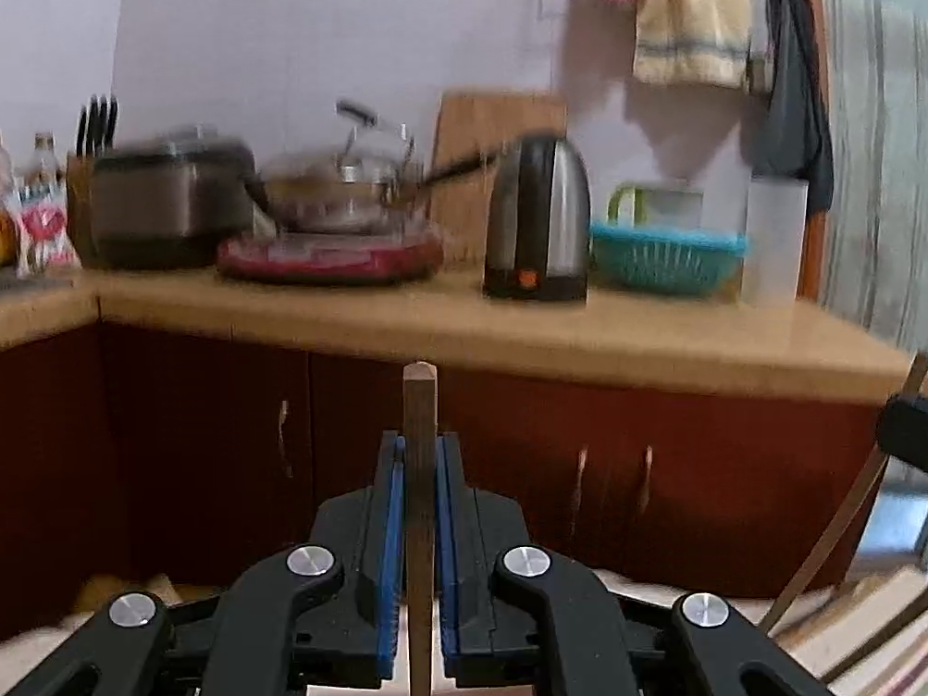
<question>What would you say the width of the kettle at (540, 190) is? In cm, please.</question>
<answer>About 13.5 cm.</answer>
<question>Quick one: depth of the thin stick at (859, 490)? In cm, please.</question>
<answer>About 15.7 cm.</answer>
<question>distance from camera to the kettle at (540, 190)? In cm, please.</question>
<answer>About 69.5 cm.</answer>
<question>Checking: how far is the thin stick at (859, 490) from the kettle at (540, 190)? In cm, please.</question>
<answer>About 58.0 cm.</answer>
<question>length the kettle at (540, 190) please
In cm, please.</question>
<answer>About 21.5 cm.</answer>
